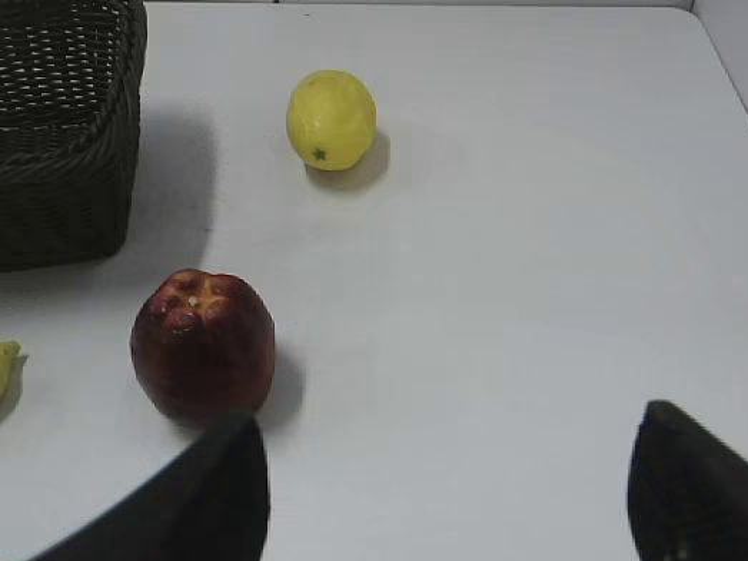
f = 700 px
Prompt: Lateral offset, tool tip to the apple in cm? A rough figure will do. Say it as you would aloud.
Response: Left eleven centimetres

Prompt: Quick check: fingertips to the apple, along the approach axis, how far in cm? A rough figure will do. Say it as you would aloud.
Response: Nineteen centimetres

